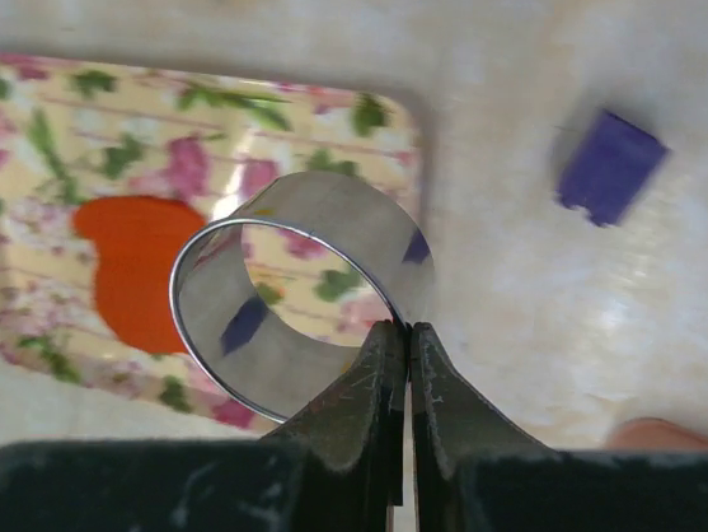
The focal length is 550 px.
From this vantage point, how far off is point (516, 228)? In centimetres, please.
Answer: Roughly 27.1cm
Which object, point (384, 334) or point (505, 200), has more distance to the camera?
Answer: Point (505, 200)
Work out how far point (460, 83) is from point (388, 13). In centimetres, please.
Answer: Roughly 4.8cm
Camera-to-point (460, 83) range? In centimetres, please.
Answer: Roughly 25.8cm
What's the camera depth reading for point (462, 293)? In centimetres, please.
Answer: Roughly 29.4cm
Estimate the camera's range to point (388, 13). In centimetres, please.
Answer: Roughly 25.9cm
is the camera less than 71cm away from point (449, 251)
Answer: Yes
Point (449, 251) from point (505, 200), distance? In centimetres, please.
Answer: Roughly 4.1cm
